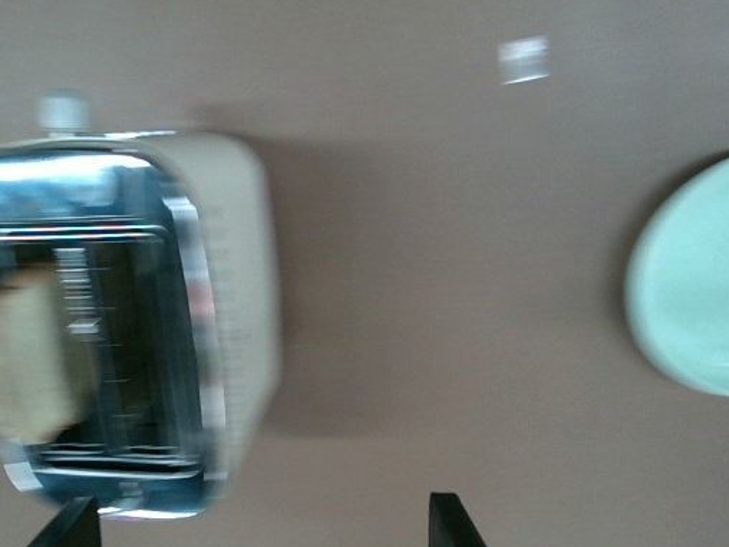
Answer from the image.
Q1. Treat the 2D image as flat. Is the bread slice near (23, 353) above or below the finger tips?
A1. Above.

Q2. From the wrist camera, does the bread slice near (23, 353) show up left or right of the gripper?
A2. left

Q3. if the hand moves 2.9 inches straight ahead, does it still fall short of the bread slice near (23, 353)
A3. Yes.

